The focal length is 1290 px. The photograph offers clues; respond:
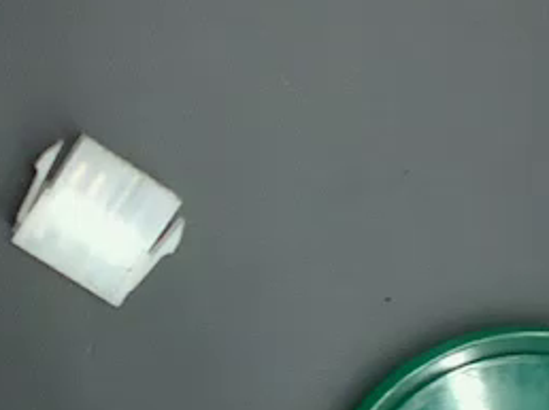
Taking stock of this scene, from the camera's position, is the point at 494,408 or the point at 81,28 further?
the point at 494,408

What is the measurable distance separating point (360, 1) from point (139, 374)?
86 millimetres

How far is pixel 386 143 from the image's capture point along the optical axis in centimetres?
26.2

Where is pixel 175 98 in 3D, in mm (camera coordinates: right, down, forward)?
(-19, -21, 252)

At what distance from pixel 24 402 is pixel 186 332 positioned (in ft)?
0.117

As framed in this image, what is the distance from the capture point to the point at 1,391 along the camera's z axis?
255 millimetres

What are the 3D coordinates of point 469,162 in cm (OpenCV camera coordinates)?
(3.9, -0.8, 26.7)

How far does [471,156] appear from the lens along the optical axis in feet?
0.874

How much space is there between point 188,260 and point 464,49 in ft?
0.225

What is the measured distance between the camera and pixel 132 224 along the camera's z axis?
9.48 inches

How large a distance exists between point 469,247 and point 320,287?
32 mm

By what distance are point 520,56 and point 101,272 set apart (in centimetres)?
9.4

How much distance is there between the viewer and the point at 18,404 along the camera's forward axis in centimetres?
25.7

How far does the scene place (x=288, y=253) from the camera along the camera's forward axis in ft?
0.861

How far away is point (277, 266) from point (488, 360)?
0.157 ft

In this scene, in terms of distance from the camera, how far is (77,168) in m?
0.238

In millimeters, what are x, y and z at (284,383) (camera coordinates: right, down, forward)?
(2, 37, 267)

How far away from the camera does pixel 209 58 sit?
252mm

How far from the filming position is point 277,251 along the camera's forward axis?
262 millimetres
